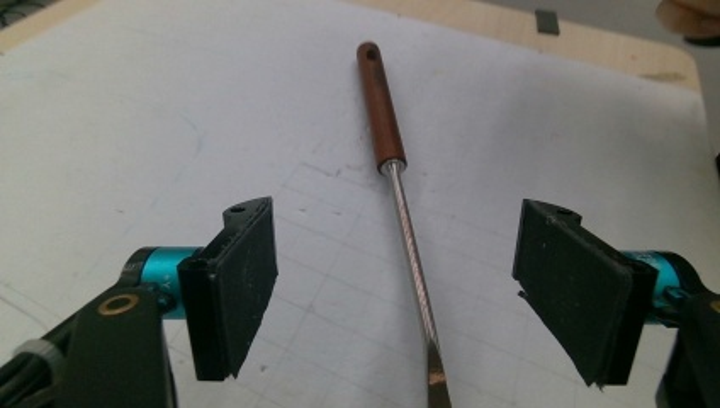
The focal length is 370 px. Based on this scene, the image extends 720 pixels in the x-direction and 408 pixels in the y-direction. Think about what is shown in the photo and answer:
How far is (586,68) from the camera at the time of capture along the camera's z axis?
0.972ft

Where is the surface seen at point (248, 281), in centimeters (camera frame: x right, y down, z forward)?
(-2.5, 1.8, 8.4)

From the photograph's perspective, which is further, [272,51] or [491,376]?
[272,51]

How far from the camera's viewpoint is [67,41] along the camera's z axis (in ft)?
0.96

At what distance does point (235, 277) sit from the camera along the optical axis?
0.08m

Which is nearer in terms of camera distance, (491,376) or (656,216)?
(491,376)

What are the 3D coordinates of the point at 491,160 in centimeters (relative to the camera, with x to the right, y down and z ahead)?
(8.3, -2.7, 23.2)

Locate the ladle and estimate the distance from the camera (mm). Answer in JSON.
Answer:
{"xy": [399, 211], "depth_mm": 195}

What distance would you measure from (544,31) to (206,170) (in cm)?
33.5

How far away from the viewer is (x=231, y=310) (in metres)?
0.07

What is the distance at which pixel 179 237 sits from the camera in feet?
0.63

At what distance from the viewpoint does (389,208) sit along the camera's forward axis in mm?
208

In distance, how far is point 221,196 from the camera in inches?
8.24

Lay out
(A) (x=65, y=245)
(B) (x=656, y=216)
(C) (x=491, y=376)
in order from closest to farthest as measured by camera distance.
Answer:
(C) (x=491, y=376) → (A) (x=65, y=245) → (B) (x=656, y=216)

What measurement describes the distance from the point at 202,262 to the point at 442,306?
0.13 meters

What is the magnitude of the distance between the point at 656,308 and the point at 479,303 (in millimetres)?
107

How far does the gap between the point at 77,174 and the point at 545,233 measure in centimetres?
24.8

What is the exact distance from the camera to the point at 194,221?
199mm
